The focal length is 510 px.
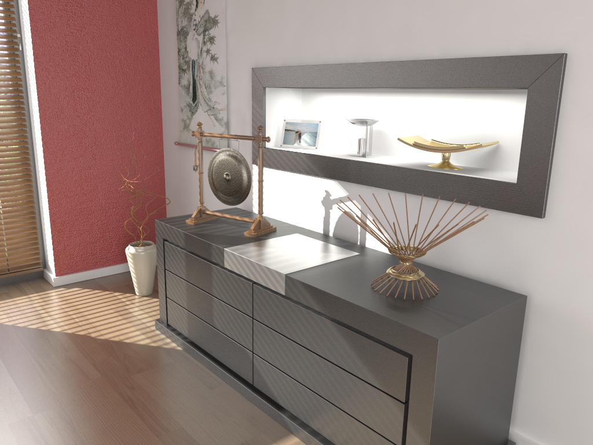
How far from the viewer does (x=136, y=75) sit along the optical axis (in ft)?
11.3

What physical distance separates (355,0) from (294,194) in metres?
0.95

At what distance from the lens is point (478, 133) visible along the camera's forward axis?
2.08 meters

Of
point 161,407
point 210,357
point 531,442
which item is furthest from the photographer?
point 210,357

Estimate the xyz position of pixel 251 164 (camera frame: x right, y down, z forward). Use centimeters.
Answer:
(-25, -33, 287)

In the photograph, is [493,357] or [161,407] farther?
[161,407]

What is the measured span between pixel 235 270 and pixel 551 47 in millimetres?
1371

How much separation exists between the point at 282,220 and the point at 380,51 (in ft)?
3.38

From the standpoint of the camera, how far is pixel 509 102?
196cm

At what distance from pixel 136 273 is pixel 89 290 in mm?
396

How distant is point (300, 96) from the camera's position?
2.84 m

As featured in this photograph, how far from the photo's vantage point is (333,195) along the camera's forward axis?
2406mm

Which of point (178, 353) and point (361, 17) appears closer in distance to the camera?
point (361, 17)

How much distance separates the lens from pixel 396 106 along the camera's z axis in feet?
7.76

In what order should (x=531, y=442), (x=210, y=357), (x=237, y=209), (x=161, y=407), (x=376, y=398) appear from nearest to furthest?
1. (x=376, y=398)
2. (x=531, y=442)
3. (x=161, y=407)
4. (x=210, y=357)
5. (x=237, y=209)

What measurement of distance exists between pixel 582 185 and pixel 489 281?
1.54ft

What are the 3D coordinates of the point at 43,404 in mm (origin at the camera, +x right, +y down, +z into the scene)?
(-1024, 738, 2081)

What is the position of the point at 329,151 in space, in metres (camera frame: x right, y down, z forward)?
(0.17, -0.36, 2.60)

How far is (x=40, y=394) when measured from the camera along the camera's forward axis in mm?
2147

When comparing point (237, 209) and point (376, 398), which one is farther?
point (237, 209)

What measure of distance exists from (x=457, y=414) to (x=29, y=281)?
2.95m

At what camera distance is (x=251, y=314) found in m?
2.06

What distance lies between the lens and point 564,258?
1642 mm
